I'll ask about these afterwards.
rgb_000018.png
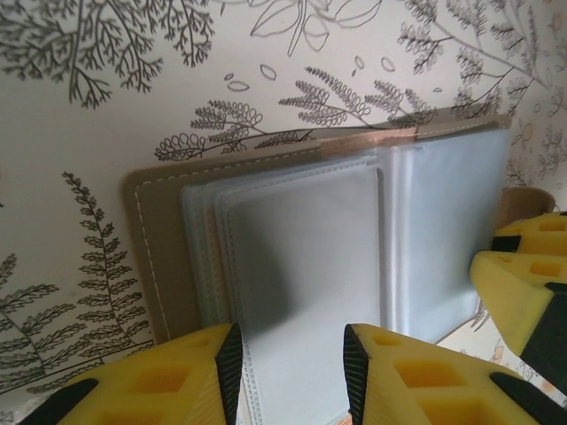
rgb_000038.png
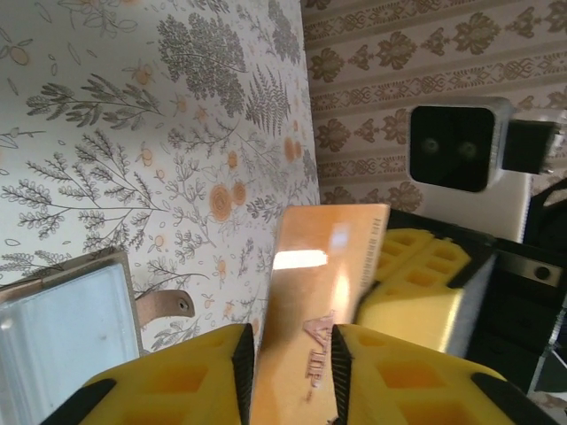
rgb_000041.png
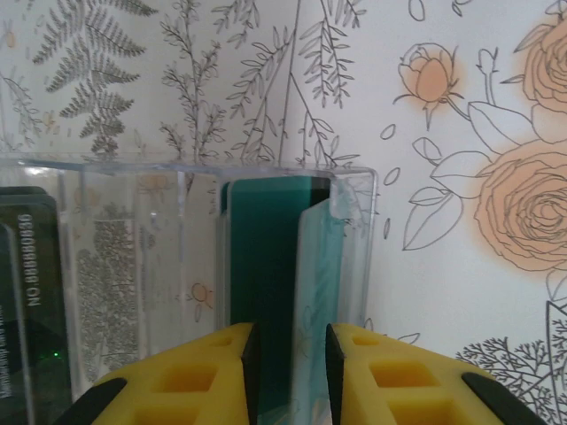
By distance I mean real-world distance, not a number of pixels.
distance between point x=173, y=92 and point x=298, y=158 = 7.1 centimetres
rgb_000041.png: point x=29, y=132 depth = 21.7 centimetres
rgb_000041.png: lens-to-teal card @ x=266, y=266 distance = 9.5 centimetres
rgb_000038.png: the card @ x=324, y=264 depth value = 10.6 centimetres
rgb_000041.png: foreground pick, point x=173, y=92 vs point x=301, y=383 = point x=301, y=383
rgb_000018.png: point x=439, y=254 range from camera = 14.2 centimetres
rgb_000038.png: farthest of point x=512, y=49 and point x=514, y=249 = point x=512, y=49
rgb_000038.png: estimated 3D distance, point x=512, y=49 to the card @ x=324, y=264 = 66.6 centimetres
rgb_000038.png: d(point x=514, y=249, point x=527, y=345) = 4.3 centimetres
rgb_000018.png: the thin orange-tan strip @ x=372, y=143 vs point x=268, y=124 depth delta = 2.0 centimetres
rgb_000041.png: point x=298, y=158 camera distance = 13.7 centimetres
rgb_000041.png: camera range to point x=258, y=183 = 9.0 centimetres
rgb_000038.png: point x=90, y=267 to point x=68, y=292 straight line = 2.1 centimetres
